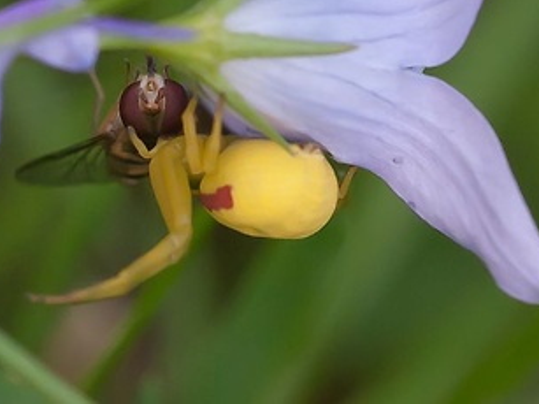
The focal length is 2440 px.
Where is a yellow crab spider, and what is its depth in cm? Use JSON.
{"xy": [227, 194], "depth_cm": 13.6}
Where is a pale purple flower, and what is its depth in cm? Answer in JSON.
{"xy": [395, 51], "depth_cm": 13.1}
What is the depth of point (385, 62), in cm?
13.1
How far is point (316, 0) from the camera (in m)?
0.131
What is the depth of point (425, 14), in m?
0.131
